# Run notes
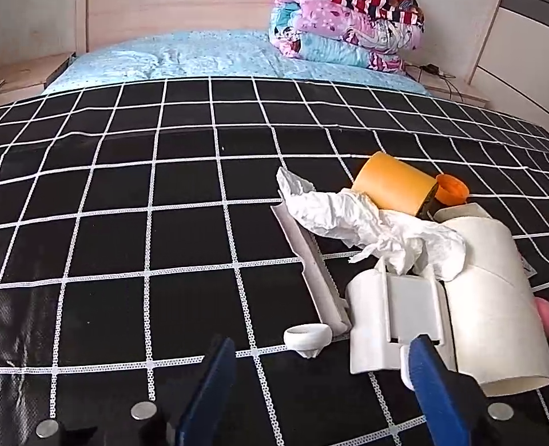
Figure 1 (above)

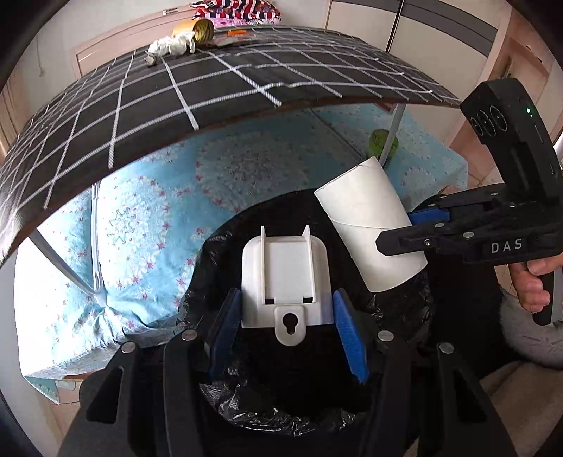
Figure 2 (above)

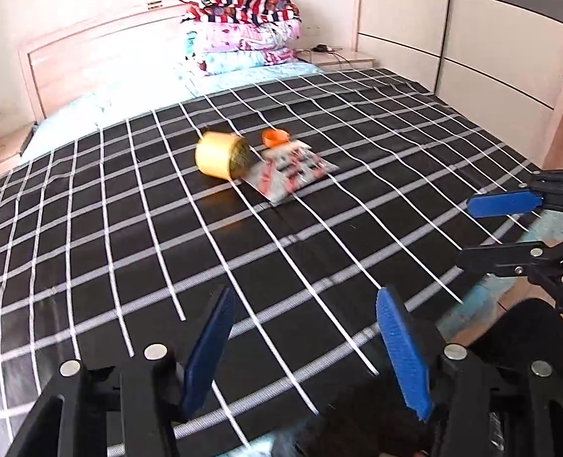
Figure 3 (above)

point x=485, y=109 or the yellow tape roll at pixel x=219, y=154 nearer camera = yellow tape roll at pixel x=219, y=154
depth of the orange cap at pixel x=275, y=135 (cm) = 38.1
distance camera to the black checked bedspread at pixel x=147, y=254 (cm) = 25.9
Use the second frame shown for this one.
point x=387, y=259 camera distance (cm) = 14.9
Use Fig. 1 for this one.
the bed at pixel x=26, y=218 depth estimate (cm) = 19.3
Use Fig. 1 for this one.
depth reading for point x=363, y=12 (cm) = 129.3
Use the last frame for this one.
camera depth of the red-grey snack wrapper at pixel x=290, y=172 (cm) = 32.4
